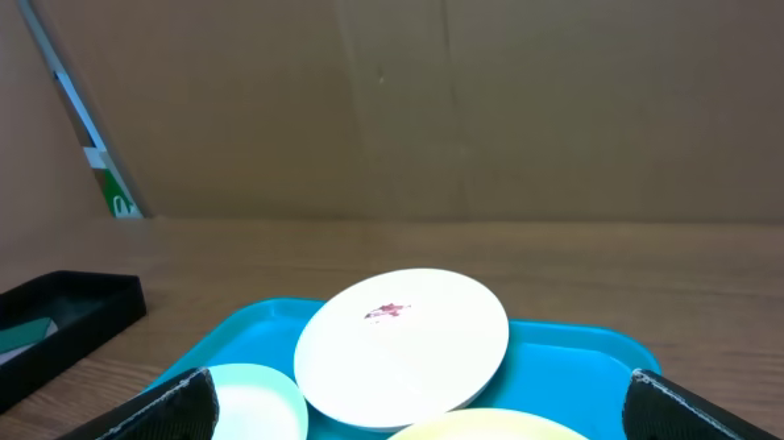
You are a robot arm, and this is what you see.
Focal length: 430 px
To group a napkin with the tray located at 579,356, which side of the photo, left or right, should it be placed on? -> Right.
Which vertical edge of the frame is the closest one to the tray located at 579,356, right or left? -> Right.
